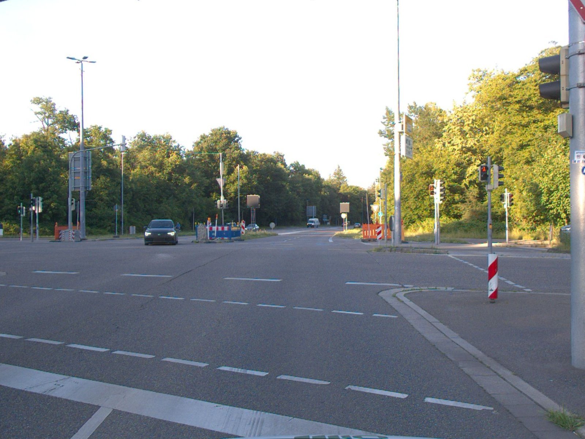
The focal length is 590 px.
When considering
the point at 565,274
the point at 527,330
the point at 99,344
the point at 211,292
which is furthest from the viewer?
the point at 565,274

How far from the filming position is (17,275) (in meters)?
15.9

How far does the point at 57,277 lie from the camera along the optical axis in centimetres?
1511

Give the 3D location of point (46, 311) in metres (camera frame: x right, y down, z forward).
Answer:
(-3.90, 1.40, 9.50)

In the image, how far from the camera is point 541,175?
141 ft

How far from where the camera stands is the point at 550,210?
4244cm

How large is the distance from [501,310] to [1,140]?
72.4 meters

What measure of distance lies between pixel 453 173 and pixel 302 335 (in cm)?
5552

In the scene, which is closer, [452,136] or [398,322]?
[398,322]

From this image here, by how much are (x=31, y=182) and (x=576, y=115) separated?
67.3 meters

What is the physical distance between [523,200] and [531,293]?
37.6 meters

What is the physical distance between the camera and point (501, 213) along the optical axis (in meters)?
48.3

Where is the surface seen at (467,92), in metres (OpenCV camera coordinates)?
(20.68, -14.26, 69.06)

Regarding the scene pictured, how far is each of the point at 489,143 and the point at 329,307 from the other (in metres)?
51.4

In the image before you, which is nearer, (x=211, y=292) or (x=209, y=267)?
(x=211, y=292)

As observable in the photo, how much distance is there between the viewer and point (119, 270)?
17.2m

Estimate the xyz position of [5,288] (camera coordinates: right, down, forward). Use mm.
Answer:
(-6170, 1413, 12904)

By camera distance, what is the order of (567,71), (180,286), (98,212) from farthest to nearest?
(98,212)
(180,286)
(567,71)

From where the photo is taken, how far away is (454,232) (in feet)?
162

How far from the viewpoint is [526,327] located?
7827 mm

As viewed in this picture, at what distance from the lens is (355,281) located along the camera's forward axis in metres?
13.2

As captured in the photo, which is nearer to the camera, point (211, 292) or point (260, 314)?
point (260, 314)

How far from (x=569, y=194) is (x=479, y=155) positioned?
1778 centimetres
